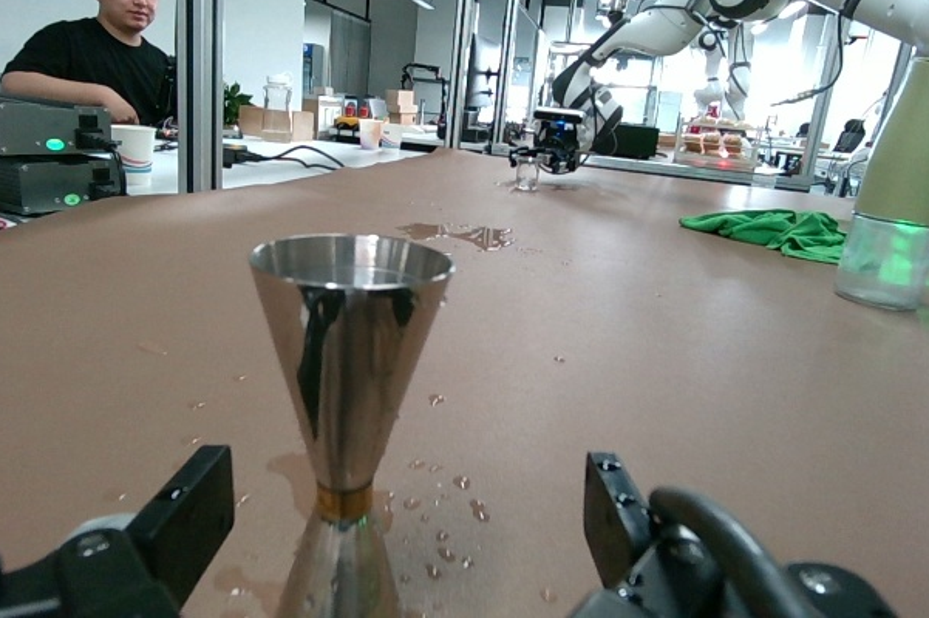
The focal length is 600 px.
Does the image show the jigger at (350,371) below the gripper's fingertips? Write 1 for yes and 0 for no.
0
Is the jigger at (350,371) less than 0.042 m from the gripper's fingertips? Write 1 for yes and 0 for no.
0
